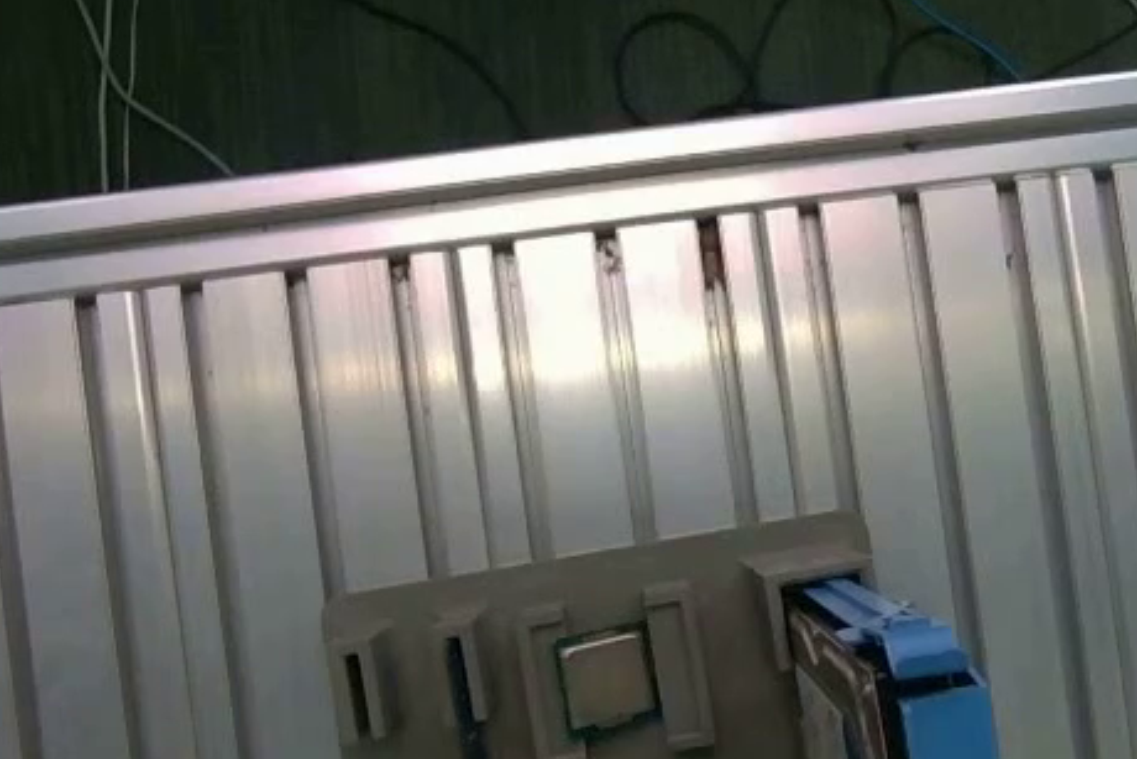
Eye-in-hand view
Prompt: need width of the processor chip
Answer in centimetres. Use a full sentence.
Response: To grasp the processor chip, the gripper must open about 3.2 cm.

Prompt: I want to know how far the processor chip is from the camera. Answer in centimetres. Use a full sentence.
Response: The processor chip is at a depth of 35.8 cm.

